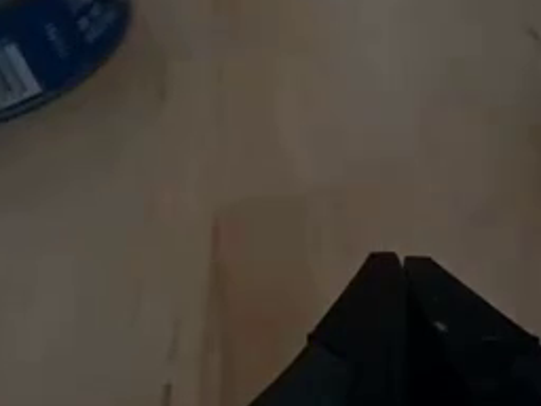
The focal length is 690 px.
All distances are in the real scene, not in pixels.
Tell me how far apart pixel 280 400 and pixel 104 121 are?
0.449 ft

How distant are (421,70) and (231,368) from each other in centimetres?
9.1

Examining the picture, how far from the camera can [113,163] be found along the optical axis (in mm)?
175

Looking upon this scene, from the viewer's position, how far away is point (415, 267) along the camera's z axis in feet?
0.324

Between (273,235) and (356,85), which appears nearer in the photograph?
(273,235)

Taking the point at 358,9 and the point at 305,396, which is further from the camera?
the point at 358,9

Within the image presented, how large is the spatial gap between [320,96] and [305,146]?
1.9cm

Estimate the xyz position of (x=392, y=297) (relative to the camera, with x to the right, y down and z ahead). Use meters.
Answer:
(0.016, 0.012, 0.088)

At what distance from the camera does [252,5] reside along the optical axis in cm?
21.0

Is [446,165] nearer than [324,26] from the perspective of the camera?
Yes

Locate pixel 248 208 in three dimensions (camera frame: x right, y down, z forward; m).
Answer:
(-0.005, 0.001, 0.156)

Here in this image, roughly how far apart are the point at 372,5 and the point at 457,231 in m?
0.088

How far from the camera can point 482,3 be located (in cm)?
18.7

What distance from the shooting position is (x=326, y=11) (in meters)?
0.200

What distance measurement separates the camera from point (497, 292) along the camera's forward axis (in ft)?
0.419

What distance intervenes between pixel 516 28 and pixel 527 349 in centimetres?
12.9

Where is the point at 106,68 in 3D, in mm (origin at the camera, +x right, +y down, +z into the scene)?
(-47, -39, 203)

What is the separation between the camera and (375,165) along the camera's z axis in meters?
0.155

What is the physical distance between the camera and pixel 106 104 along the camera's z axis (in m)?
0.192

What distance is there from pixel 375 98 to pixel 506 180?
4.2 centimetres

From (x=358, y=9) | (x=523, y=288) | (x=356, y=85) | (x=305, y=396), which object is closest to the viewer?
(x=305, y=396)

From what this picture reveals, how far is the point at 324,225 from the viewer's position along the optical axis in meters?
0.148

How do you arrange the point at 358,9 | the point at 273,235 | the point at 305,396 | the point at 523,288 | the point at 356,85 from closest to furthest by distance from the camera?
the point at 305,396 → the point at 523,288 → the point at 273,235 → the point at 356,85 → the point at 358,9
